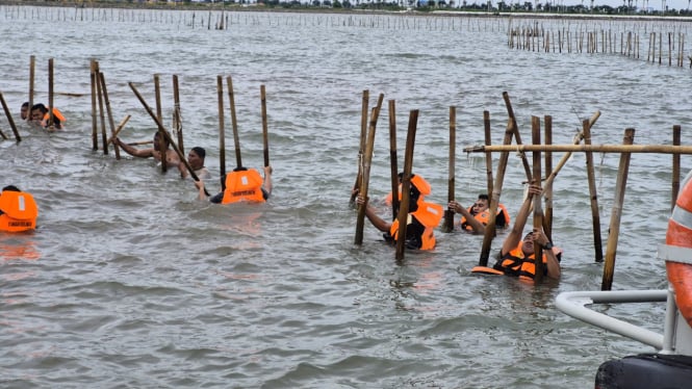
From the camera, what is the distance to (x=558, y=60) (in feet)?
171

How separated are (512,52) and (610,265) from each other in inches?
2021

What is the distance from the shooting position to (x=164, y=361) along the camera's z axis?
30.5 feet

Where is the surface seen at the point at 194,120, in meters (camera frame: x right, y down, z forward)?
(-4.10, -2.01, 26.05)

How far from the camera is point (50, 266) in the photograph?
1226 centimetres

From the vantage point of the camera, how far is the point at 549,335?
10219 millimetres

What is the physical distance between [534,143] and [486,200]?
4.25m

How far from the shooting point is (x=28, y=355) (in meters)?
9.28

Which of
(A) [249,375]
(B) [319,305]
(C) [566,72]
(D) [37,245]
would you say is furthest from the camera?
(C) [566,72]

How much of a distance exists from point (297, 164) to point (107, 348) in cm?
1161

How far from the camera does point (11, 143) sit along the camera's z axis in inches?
828

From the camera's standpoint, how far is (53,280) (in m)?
11.7

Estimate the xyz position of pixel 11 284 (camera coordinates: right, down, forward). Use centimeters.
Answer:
(-394, 106, 1139)

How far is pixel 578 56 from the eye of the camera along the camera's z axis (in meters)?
56.4

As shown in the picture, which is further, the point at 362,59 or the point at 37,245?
the point at 362,59

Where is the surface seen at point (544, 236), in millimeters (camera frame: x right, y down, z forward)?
(2274, 482, 11047)

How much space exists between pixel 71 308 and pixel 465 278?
479 centimetres

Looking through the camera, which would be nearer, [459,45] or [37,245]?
[37,245]

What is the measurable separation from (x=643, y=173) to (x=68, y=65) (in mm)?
27052

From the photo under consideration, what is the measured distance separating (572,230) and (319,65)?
3057 centimetres

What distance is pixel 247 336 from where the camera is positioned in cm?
1000

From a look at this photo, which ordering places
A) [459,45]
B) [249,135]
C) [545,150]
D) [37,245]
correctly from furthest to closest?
[459,45] > [249,135] > [37,245] > [545,150]
